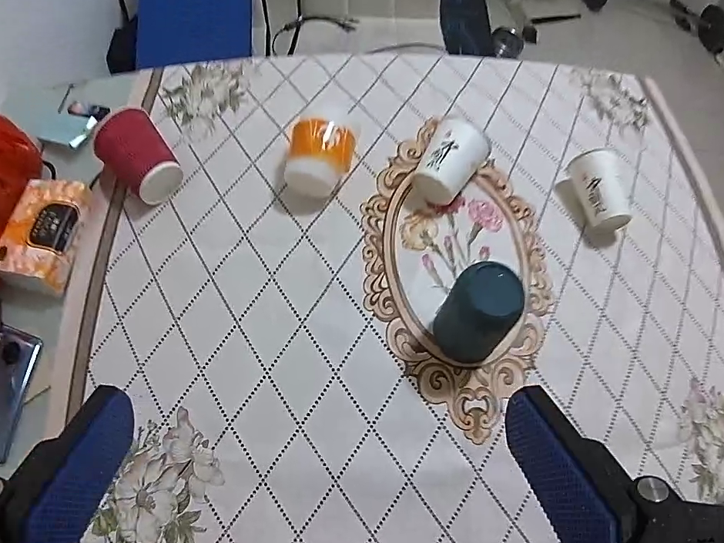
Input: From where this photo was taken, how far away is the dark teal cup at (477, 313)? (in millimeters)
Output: ~360 millimeters
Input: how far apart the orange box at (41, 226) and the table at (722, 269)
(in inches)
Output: ~34.0 inches
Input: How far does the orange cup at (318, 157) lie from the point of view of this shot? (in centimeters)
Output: ~49.2 centimeters
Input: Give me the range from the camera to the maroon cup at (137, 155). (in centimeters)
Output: ~50.4 centimeters
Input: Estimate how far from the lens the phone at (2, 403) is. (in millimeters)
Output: ~422 millimeters
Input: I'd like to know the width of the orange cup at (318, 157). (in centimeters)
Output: ~7.2 centimeters
